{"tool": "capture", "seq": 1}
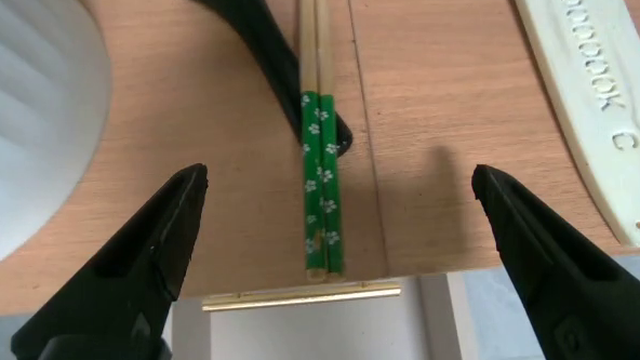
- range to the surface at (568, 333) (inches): 3.2
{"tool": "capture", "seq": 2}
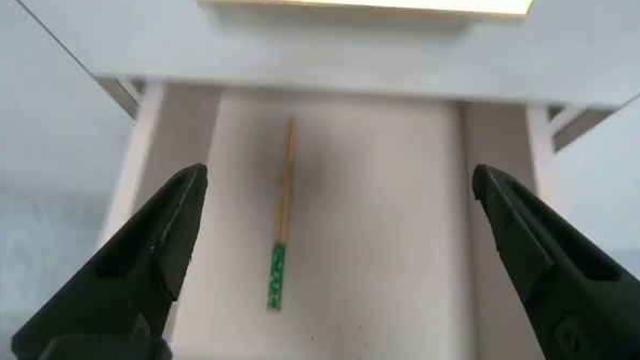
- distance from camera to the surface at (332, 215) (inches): 15.5
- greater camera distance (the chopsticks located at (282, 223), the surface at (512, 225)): chopsticks located at (282, 223)
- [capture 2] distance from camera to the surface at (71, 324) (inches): 2.5
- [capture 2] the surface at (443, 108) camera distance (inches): 16.7
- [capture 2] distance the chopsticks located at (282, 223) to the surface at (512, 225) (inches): 12.1
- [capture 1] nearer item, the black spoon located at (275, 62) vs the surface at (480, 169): surface at (480, 169)
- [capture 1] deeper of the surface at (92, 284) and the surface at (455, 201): surface at (455, 201)
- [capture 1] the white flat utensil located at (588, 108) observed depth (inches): 6.1
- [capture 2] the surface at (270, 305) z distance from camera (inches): 14.5
